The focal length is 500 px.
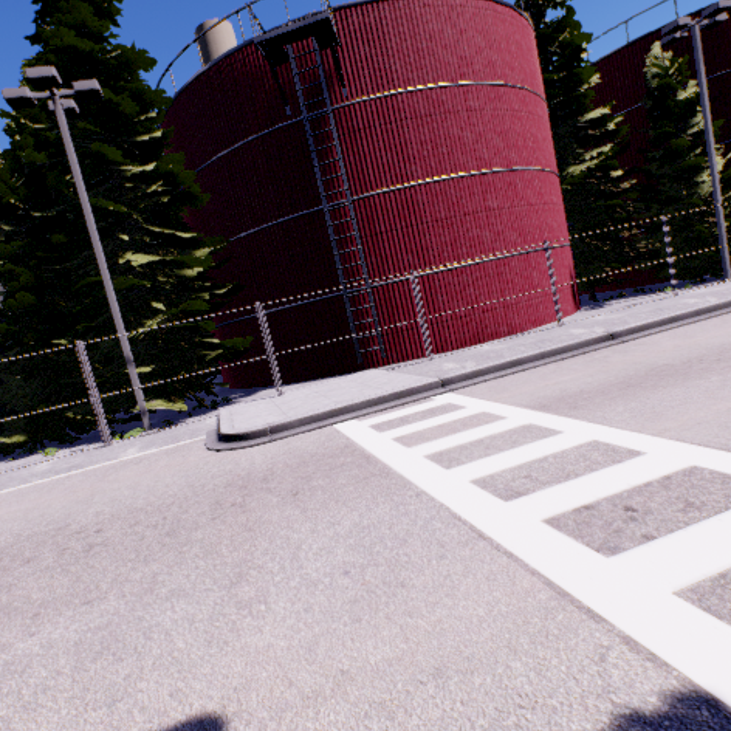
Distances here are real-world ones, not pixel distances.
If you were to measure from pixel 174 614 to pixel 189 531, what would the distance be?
2.02 m

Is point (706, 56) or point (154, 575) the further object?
point (706, 56)

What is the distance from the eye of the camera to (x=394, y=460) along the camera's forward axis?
753cm

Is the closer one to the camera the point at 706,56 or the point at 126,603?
the point at 126,603

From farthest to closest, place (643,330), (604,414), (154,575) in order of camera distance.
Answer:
(643,330) → (604,414) → (154,575)

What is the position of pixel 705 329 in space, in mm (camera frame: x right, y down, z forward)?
(8259, -878, 12532)

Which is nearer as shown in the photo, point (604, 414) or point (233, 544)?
point (233, 544)

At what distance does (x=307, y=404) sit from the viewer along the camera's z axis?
1267 cm

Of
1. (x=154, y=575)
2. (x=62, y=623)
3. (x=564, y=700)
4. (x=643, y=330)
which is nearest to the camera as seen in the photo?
(x=564, y=700)

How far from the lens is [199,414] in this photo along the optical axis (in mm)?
16556

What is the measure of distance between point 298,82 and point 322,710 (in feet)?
60.4

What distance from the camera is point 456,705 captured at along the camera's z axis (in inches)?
112

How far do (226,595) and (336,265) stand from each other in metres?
14.2

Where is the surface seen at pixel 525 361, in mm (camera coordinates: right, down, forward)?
(4019, -89, 12740)

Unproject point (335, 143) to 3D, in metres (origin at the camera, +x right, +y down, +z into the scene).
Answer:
(-1.07, -7.59, 17.05)

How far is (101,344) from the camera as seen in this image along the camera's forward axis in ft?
58.3

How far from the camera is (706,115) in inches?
792

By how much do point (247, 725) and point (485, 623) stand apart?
1704 mm

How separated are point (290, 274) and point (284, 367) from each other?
366cm

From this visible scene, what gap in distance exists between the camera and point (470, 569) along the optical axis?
4.21 meters

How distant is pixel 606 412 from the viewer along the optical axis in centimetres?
766

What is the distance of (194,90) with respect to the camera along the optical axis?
19015 millimetres

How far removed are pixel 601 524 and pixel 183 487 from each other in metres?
6.73
